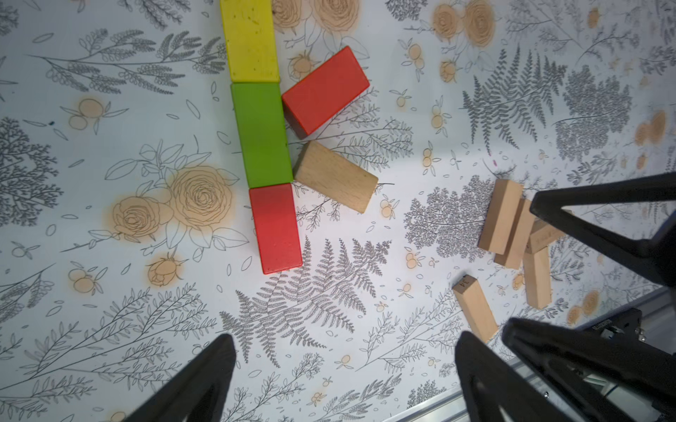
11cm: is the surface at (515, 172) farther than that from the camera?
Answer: Yes.
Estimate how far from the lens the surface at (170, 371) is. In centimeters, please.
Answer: ~18.1cm.
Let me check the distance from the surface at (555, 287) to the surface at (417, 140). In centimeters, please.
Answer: ~29.2cm.
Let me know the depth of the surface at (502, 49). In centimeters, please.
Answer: ~24.1cm.
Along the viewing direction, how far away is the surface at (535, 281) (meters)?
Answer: ~0.288m.
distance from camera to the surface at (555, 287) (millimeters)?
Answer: ~324mm.
